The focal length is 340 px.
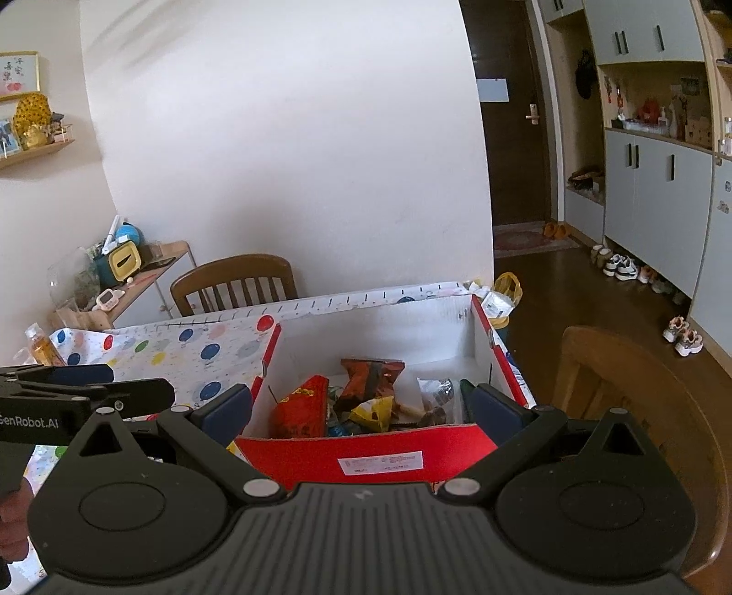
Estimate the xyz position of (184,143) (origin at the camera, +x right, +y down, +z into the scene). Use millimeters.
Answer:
(-705, -645, 1116)

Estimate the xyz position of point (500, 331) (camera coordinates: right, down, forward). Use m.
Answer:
(0.543, 0.097, 1.267)

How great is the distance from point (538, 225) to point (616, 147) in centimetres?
116.7

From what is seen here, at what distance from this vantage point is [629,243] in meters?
1.697

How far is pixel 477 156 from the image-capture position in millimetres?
1135

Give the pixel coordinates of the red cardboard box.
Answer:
[367,451]

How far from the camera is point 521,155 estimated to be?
244.1 centimetres

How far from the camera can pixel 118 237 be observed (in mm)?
1126

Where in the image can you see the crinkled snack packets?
[367, 397]

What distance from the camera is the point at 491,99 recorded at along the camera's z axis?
2.241m

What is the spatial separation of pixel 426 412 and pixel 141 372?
0.578 metres

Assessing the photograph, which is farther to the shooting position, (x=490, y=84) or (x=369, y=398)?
(x=490, y=84)

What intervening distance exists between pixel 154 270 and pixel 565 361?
4.409 ft

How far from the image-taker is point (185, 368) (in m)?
0.591

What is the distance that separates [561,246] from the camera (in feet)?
7.676

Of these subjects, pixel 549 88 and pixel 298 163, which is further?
pixel 549 88

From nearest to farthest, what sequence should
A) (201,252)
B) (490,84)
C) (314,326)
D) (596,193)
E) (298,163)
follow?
(314,326)
(298,163)
(201,252)
(596,193)
(490,84)

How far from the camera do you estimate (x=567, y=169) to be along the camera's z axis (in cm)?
231.9

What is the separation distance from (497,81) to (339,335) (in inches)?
107.79
